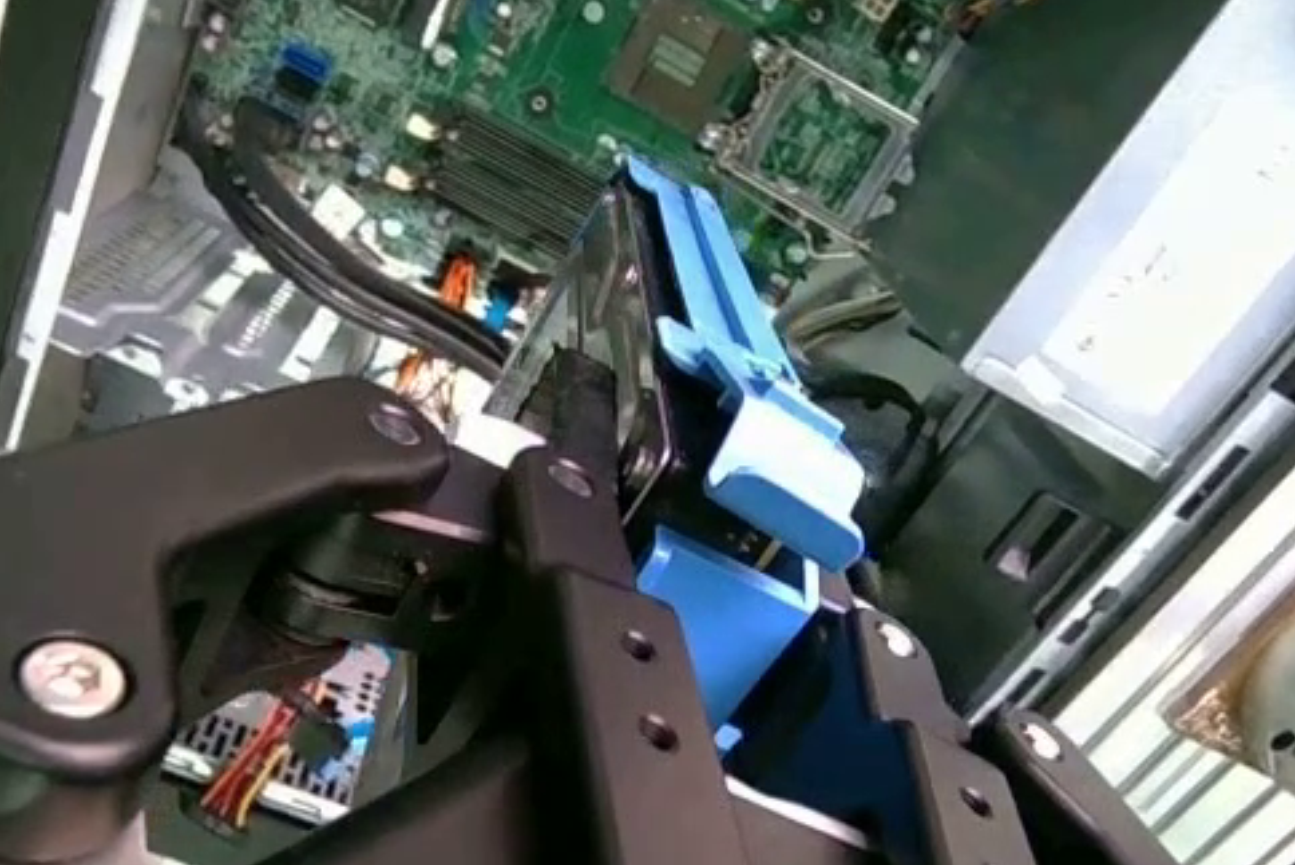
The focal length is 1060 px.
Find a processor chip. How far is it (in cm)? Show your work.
Location: (680, 57)
Endpoints: (631, 31), (727, 85)
Size in the image = √((727 - 631)² + (85 - 31)²) = 110 px
Actual size ≈ 4.0 cm
Distance = focal length × actual size / size in the image = 1060 × 4.0 / 110 = 38.5 cm
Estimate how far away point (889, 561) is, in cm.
48.6
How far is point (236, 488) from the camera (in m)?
0.088
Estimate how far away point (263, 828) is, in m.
0.373
